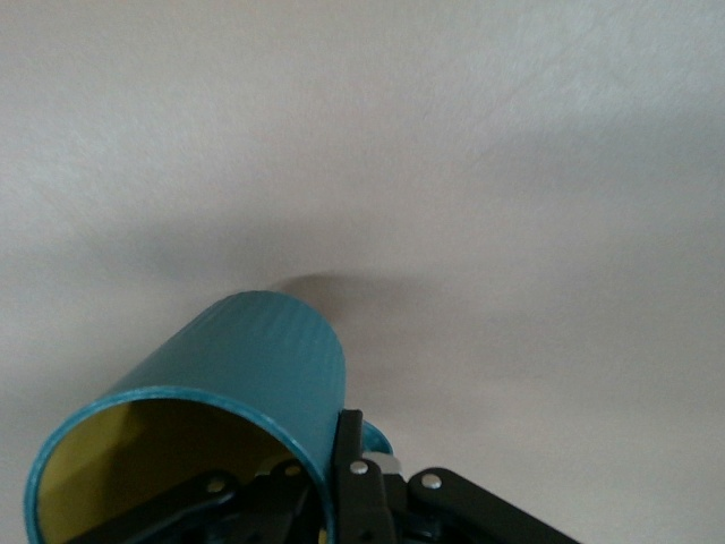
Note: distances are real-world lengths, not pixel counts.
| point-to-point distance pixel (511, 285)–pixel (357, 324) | 3.1 in. |
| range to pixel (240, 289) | 8.7 in. |
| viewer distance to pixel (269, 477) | 4.5 in. |
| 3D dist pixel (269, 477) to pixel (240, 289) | 4.8 in. |
